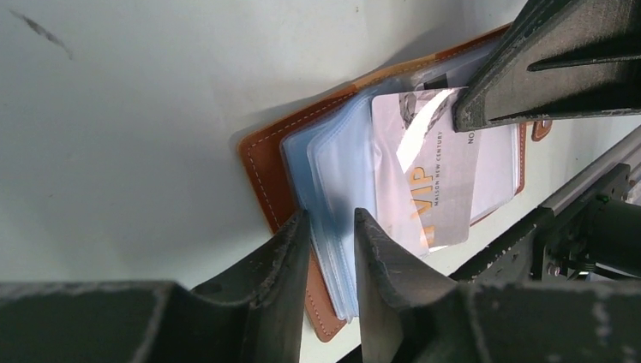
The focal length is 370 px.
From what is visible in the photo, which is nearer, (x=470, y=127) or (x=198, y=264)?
(x=198, y=264)

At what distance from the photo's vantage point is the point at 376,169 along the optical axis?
0.526 feet

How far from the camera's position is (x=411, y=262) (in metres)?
0.090

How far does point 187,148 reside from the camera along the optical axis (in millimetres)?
122

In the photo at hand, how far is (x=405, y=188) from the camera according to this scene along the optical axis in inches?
6.71

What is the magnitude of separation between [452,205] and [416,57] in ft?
0.250

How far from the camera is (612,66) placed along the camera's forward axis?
0.477 ft

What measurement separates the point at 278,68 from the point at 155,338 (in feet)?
0.380

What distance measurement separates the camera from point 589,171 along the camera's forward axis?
351 millimetres

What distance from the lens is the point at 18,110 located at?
9.5 cm

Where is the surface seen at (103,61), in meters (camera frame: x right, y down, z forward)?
(-0.060, -0.033, 0.103)

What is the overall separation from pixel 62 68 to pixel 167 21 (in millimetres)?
31

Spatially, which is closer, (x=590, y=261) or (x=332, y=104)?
(x=332, y=104)

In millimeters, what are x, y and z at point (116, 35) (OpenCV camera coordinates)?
(-57, -41, 103)

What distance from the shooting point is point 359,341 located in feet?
0.644

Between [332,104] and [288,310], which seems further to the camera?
[332,104]

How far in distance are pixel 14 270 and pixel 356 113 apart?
119 millimetres

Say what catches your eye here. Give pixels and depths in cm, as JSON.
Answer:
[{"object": "pale grey credit card", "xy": [436, 181], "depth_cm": 17.6}]
